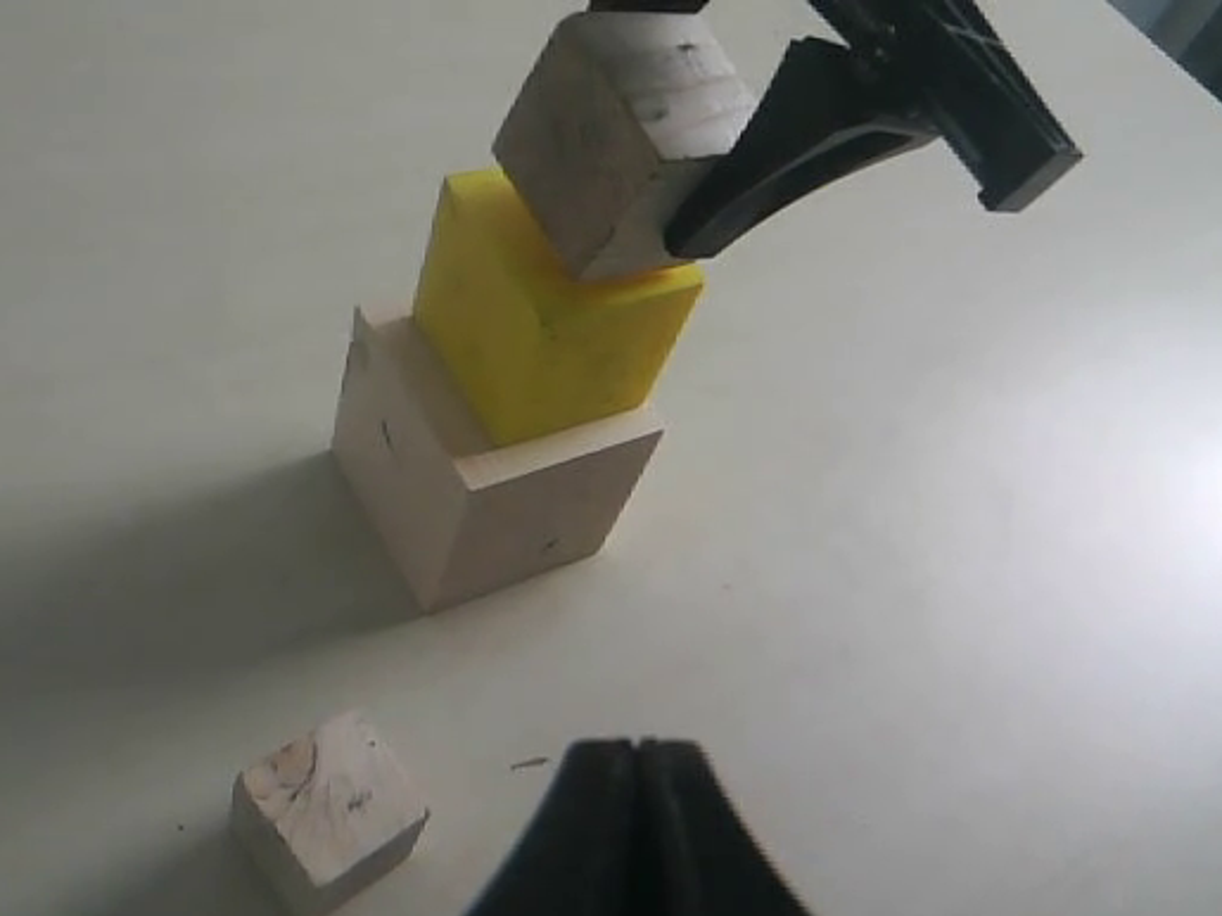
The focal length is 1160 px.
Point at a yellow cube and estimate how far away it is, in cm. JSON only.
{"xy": [546, 350], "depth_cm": 33.5}
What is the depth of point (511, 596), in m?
0.434
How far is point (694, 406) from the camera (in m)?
0.522
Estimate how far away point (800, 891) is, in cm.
40.3
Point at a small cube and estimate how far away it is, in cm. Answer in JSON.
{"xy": [331, 812], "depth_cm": 32.8}
